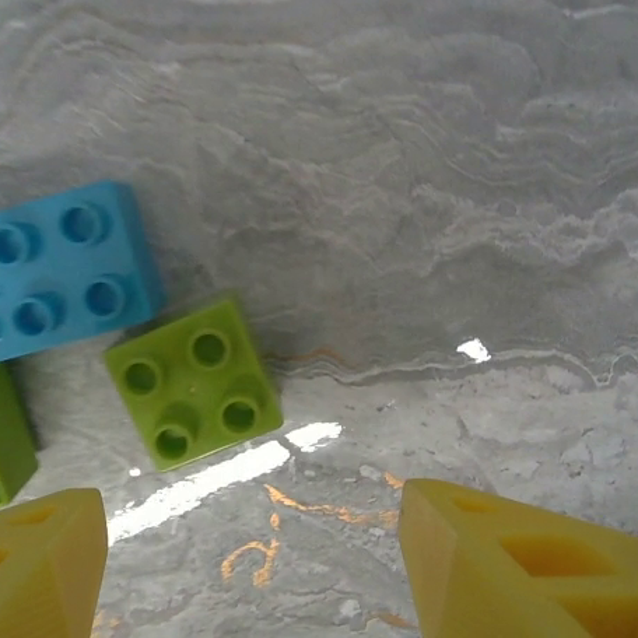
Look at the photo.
Q: In the camera image, which side of the blue brick at pixel (38,274) is the hand on: right or left?
A: Right
Q: If the camera-carrying gripper advances 20 millimeters, do the fingertips travel past the point even with the blue brick at pixel (38,274)? Answer yes or no.
A: No
